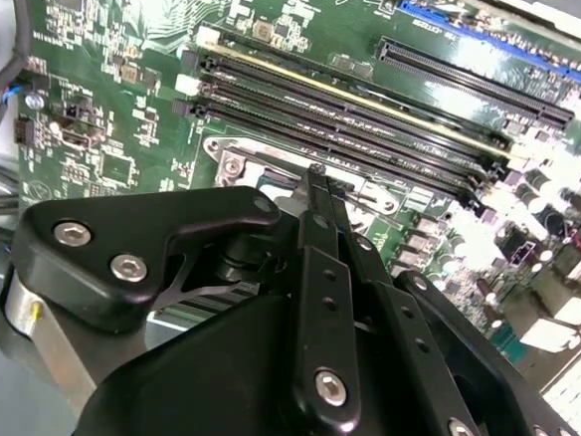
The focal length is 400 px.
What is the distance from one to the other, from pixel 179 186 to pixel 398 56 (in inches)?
4.79

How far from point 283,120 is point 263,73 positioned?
23 millimetres

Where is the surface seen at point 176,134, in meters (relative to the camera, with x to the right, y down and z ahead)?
(-0.056, -0.041, 0.193)

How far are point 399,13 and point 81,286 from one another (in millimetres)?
158

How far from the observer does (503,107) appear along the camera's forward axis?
0.170 m

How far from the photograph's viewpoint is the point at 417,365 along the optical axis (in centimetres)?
7.5

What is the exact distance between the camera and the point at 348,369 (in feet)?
0.220

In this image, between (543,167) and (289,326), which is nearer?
(289,326)

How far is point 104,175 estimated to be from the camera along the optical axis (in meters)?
0.206

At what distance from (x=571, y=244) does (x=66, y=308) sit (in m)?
0.233

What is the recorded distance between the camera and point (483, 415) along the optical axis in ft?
0.289

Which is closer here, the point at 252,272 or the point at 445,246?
the point at 252,272

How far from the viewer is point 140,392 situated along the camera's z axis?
0.055 meters

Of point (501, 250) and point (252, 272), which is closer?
point (252, 272)

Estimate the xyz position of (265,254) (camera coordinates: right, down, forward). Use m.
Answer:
(-0.007, 0.010, 0.110)

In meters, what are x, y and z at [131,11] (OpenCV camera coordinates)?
(-0.068, -0.088, 0.167)

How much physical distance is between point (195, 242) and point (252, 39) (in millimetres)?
112

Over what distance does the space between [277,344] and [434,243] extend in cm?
16.1

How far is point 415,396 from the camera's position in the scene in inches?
2.73

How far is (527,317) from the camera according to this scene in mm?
209

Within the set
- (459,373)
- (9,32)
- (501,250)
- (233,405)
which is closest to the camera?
(233,405)

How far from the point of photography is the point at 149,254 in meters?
0.076

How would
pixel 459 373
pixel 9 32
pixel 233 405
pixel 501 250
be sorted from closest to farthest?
pixel 233 405
pixel 459 373
pixel 9 32
pixel 501 250
